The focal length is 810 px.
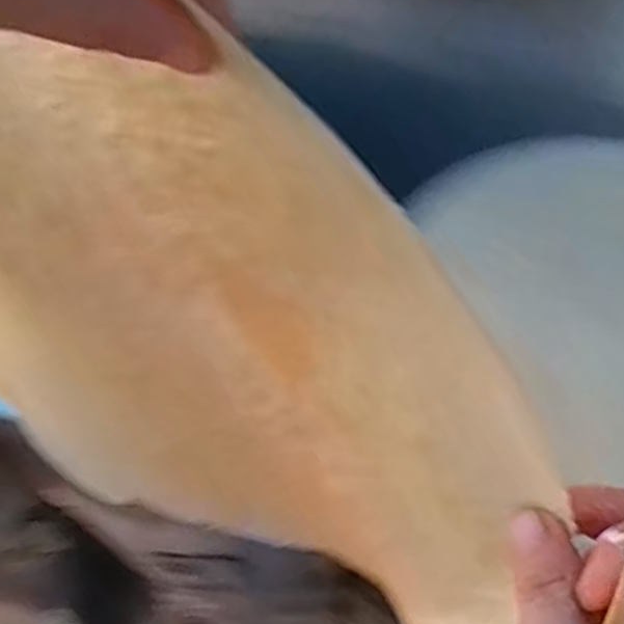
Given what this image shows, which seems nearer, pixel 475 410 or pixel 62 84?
pixel 475 410

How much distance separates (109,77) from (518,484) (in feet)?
0.583

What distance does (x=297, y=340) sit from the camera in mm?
309

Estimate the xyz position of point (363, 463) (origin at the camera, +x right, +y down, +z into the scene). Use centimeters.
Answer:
(2.1, 6.3, 32.7)

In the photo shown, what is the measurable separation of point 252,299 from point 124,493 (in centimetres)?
24.3

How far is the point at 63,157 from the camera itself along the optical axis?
1.142ft

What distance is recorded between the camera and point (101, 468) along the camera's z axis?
1.665 feet

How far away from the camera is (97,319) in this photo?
0.434 m

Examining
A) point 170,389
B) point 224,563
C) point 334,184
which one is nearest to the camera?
point 334,184

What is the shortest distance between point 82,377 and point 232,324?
6.19 inches

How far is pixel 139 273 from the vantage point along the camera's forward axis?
0.379 m

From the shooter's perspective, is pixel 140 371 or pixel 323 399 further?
pixel 140 371

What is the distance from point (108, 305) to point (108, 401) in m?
0.081

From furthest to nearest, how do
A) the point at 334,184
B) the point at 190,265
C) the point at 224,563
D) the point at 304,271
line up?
1. the point at 224,563
2. the point at 190,265
3. the point at 304,271
4. the point at 334,184

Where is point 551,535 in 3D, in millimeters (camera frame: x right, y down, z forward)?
(70, 65, 228)

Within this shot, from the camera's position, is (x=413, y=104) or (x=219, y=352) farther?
(x=413, y=104)

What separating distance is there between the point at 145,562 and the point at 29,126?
2.365 feet

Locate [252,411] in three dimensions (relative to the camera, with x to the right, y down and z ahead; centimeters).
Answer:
(-2.9, 5.0, 39.9)

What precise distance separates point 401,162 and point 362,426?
820 millimetres

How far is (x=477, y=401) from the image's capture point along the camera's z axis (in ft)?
0.745

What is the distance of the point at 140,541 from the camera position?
91.4 cm

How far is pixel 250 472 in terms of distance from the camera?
0.454m

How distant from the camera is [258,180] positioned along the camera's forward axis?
0.252 m
